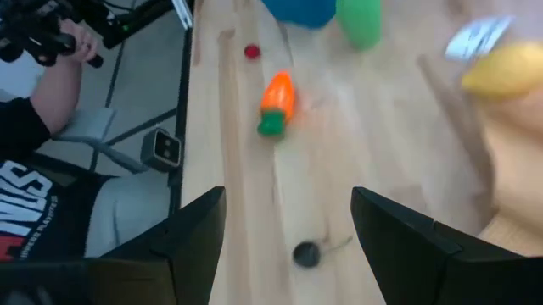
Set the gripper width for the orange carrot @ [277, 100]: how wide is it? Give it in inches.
1.7in

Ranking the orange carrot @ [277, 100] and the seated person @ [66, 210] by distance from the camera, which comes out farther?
The seated person

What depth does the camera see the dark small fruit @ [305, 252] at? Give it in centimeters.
24.6cm

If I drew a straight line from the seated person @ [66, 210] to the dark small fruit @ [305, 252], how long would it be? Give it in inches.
27.0in

